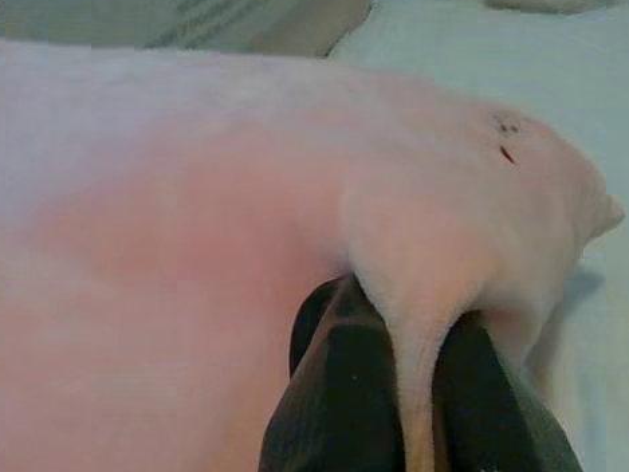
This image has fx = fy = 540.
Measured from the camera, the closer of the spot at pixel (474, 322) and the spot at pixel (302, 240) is the spot at pixel (474, 322).
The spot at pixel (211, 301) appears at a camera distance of 117mm.
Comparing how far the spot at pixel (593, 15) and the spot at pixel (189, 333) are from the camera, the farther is the spot at pixel (593, 15).
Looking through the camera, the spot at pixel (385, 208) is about 94mm away.
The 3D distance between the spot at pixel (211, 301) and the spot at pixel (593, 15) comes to 927mm.
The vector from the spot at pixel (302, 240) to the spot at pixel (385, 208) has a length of 24mm.
